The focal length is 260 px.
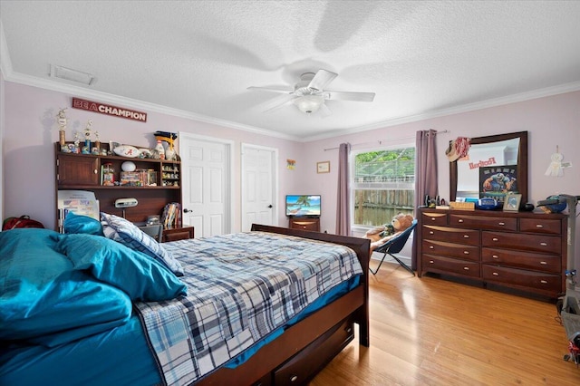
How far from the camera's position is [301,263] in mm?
1750

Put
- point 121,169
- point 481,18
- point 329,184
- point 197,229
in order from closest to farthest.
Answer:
point 481,18 < point 121,169 < point 197,229 < point 329,184

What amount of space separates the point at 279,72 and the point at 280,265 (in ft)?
6.28

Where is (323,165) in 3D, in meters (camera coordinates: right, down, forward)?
(0.72, -0.58, 5.48)

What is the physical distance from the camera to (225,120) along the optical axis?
436 cm

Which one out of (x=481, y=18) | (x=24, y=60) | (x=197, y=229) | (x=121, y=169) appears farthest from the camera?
(x=197, y=229)

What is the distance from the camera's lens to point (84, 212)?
3.00 meters

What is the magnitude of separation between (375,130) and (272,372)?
13.9 ft

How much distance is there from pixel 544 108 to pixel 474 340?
2916 mm

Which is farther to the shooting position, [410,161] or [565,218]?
[410,161]

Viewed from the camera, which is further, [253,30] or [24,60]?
[24,60]

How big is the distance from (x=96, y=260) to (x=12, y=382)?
1.23ft

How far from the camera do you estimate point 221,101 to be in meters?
3.48

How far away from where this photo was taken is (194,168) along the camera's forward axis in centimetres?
411

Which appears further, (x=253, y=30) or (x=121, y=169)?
(x=121, y=169)

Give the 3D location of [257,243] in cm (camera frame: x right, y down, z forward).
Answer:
(-30, 46, 239)

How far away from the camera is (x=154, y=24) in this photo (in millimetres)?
1913

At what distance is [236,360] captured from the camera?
1.22 m

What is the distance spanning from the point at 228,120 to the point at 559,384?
181 inches

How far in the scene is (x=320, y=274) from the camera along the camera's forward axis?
1.75 metres

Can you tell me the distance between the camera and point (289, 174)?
5625 millimetres

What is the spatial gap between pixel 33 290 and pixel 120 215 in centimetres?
288

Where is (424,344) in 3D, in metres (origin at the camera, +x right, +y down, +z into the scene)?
(1.09, 1.22, 2.09)
